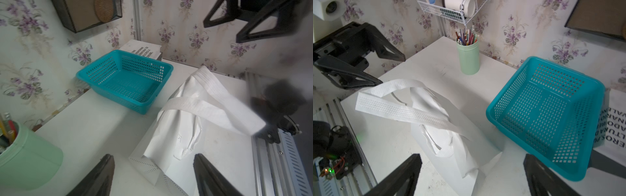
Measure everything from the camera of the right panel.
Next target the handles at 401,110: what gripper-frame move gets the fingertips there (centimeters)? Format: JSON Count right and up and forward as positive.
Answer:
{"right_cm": -10.2, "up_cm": 0.1, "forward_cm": 7.1}
